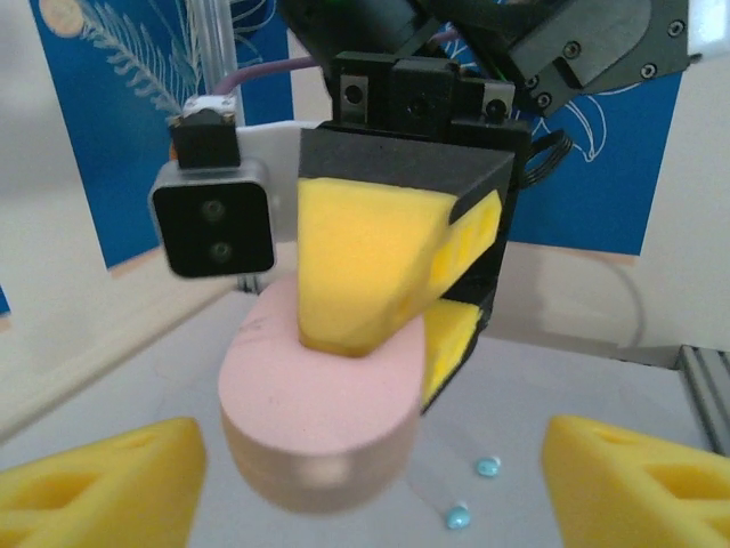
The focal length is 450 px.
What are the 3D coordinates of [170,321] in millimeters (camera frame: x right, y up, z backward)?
(-317, -78, -725)

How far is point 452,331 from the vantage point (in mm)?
131

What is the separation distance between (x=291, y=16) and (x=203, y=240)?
11.2 cm

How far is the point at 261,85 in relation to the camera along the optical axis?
0.732 m

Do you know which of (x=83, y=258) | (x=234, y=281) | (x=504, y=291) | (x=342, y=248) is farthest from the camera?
(x=234, y=281)

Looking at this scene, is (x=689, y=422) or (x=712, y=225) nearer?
(x=689, y=422)

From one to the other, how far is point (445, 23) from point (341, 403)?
7.36 inches

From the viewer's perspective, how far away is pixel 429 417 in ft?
1.672

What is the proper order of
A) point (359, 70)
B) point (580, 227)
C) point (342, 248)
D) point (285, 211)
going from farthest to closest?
1. point (580, 227)
2. point (285, 211)
3. point (359, 70)
4. point (342, 248)

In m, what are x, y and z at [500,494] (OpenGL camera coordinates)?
(0.125, -0.205, -0.413)

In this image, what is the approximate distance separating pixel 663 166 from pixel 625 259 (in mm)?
130

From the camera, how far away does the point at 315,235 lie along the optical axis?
9.0 cm

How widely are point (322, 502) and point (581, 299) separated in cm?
66.9

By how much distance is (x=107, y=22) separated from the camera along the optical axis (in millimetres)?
562

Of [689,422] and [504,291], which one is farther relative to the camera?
[504,291]

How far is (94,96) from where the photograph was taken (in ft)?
1.828

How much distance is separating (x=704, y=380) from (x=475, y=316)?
0.572m

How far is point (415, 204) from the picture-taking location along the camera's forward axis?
8.8 cm

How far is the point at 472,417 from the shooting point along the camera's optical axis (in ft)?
1.667

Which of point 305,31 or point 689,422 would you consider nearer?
point 305,31

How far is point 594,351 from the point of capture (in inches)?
26.86

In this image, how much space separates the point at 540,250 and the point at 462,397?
259 millimetres

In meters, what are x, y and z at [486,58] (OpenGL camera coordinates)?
(0.054, 0.096, -0.199)
